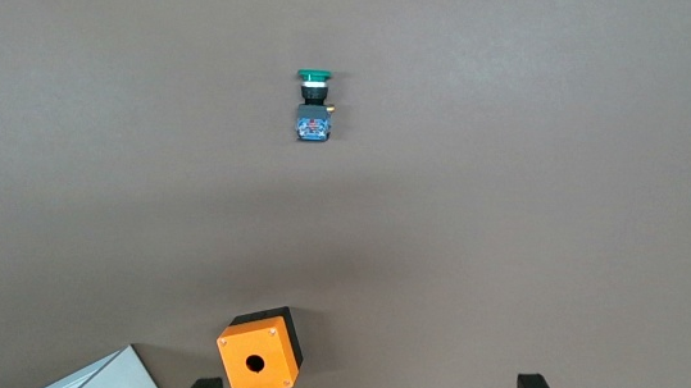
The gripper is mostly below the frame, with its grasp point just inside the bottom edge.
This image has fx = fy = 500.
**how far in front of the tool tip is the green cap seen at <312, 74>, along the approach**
0.406m.

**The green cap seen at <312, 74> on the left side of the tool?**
Yes.

